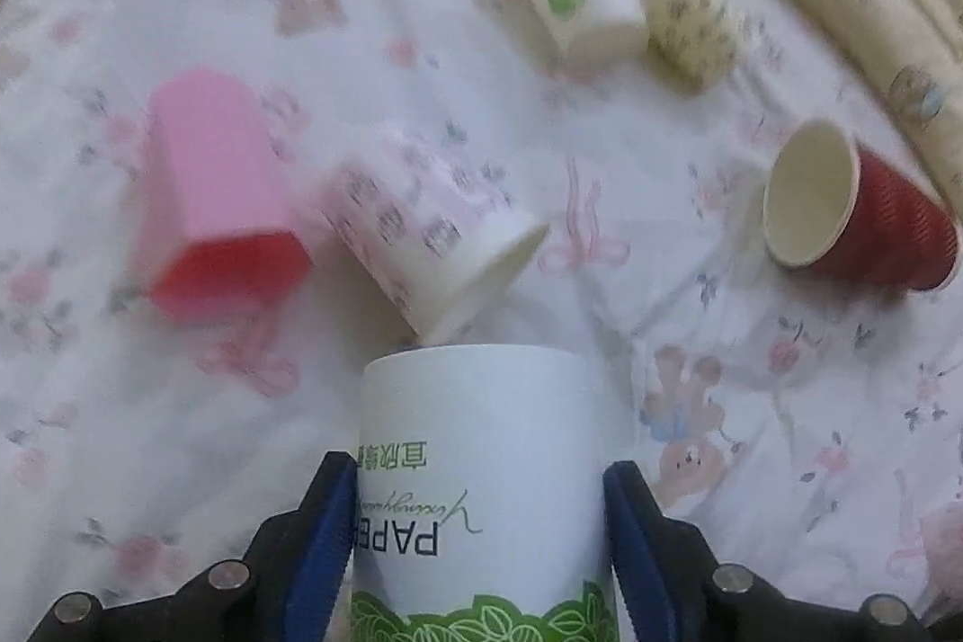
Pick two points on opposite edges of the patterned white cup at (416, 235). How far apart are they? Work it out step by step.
Actual span ≈ 5.1 cm
Endpoints: (378, 283), (466, 176)
Span in the image = √((466 - 378)² + (283 - 176)²) = 139 px
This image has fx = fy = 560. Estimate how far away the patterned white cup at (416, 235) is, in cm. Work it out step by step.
Depth = focal length · actual span / span in the image = 560 · 5.1 / 139 = 20.5 cm
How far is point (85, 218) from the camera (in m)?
0.209
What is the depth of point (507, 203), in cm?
19.8
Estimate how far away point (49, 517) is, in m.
0.167
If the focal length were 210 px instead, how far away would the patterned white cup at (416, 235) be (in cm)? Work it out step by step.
Depth = focal length · actual span / span in the image = 210 · 5.1 / 139 = 7.7 cm
